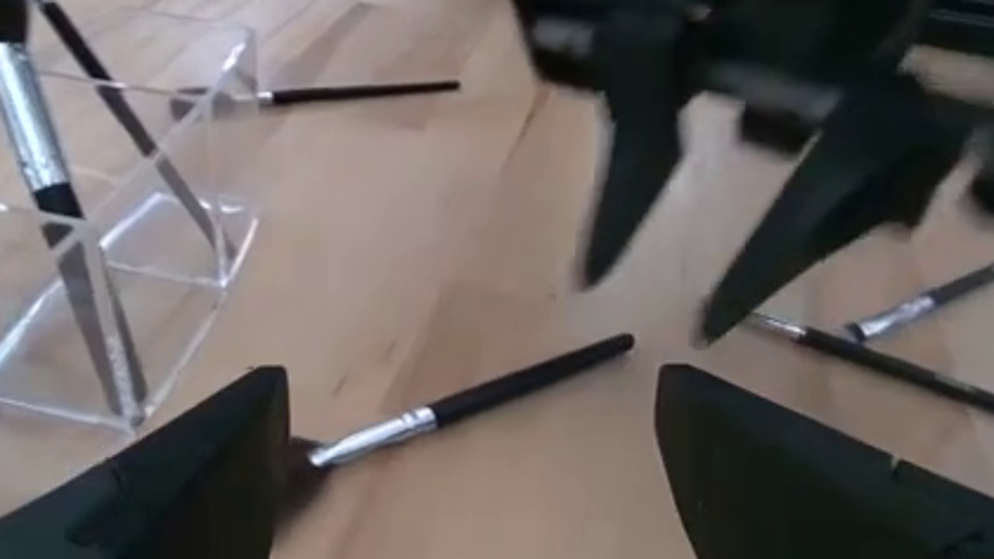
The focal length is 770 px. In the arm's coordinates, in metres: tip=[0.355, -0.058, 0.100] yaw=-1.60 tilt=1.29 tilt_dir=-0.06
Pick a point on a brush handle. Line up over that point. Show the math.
Brush handle: pixel (554, 370)
Where the gripper would land: below the image
Gap right in the image ≈ 0.049 m
Gap up in the image ≈ 0.111 m
Image right, in the arm's axes = (cos(yaw), sin(yaw)) = (cos(-1.60), sin(-1.60)) = (-0.029, -1.000)
Image up, in the arm's axes = (-sin(yaw), cos(yaw)) = (1.000, -0.029)
Move = gap right × image right + gap up × image up = 0.049 × (-0.029, -1.000) + 0.111 × (1.000, -0.029) = (0.110, -0.052) m
New position = tip + move = (0.355, -0.058) + (0.110, -0.052) = (0.465, -0.110) m
Length of the move = √(0.110² + (-0.052)²) = 0.122 m
Lined up before the move (within 0.02 m)? 0.122 ≥ 0.02, so no
